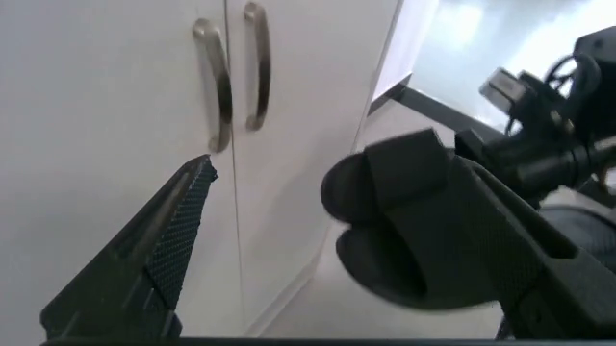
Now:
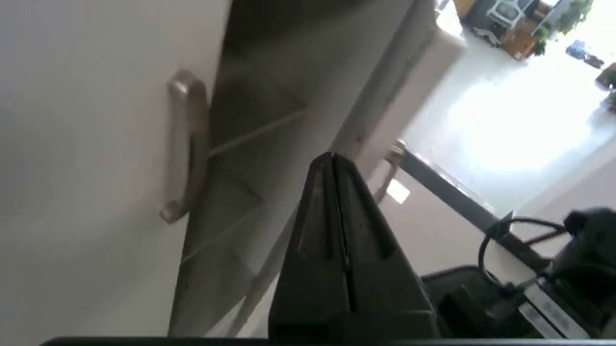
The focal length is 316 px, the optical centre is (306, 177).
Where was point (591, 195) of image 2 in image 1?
out of view
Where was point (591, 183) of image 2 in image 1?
out of view
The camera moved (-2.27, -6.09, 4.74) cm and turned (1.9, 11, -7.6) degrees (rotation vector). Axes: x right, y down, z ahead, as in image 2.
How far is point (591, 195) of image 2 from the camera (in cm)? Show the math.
In image 1: out of view, so can't triangulate
Estimated depth ≈ 107.2 cm
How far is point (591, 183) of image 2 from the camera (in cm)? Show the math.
In image 1: out of view, so can't triangulate
Estimated depth ≈ 106.5 cm
